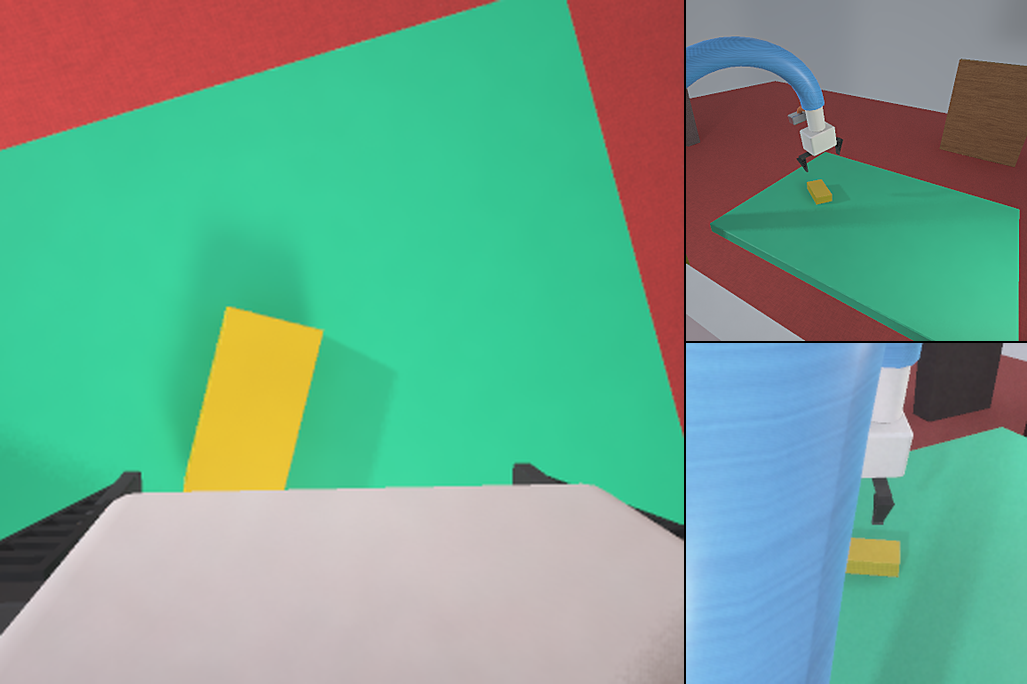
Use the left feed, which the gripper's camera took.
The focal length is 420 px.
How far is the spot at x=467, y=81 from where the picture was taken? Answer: I'd say 10.0 inches.
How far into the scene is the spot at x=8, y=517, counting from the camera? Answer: About 7.5 inches.
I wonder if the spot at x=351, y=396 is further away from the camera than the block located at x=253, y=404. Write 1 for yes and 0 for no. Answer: 1
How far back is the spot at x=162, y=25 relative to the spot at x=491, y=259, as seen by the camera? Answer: About 28.9 inches.
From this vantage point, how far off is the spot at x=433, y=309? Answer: The spot at x=433, y=309 sits about 10.1 inches away.
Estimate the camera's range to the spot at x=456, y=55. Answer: It's roughly 9.9 inches from the lens.
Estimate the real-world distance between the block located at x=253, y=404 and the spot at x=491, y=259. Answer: Approximately 6.7 inches.
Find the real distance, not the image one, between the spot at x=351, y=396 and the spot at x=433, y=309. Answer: It's about 2.8 inches.
